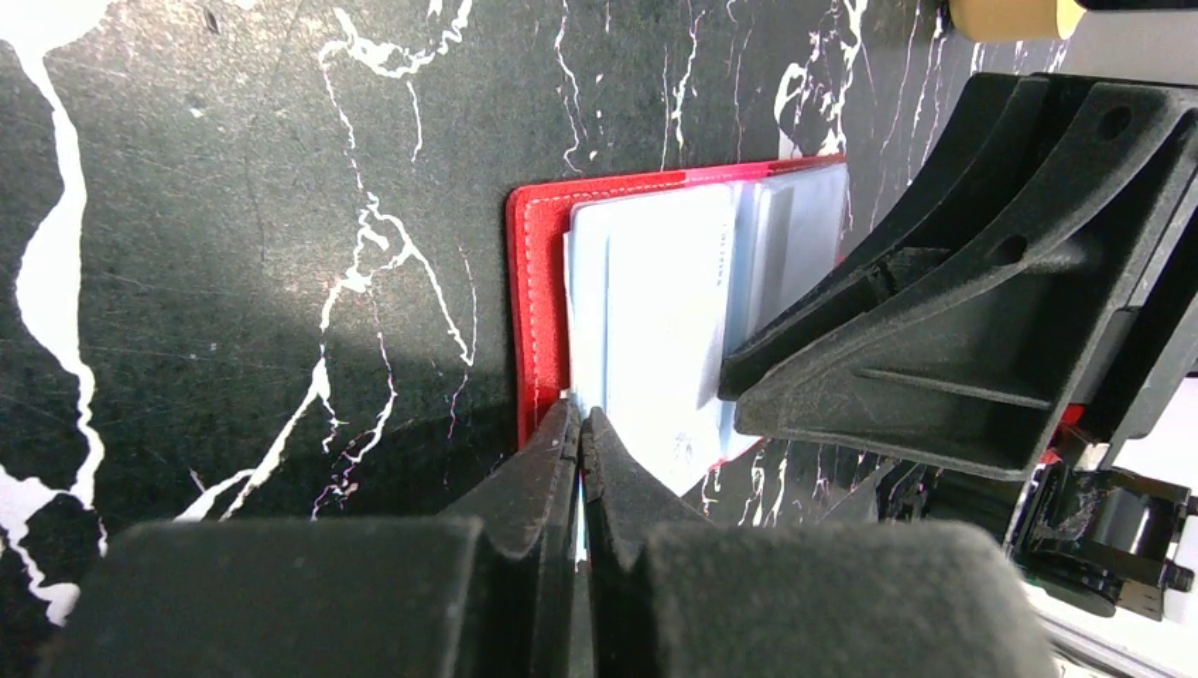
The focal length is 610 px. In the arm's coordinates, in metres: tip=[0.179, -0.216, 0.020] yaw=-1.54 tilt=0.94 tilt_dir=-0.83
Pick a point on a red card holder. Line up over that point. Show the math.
Red card holder: pixel (543, 204)
Where the gripper would land: (556, 408)
Offset right in the image ~ -0.007 m
Offset up in the image ~ 0.051 m
Image right, in the arm's axes = (cos(yaw), sin(yaw)) = (cos(-1.54), sin(-1.54)) = (0.031, -1.000)
Image up, in the arm's axes = (-sin(yaw), cos(yaw)) = (1.000, 0.031)
Move = offset right * image right + offset up * image up = -0.007 * (0.031, -1.000) + 0.051 * (1.000, 0.031) = (0.051, 0.009) m
New position = tip + move = (0.179, -0.216) + (0.051, 0.009) = (0.230, -0.207) m
Distance to move = sqrt(0.051**2 + 0.009**2) = 0.052 m
Lined up already (within 0.02 m)? 0.052 >= 0.02, so no
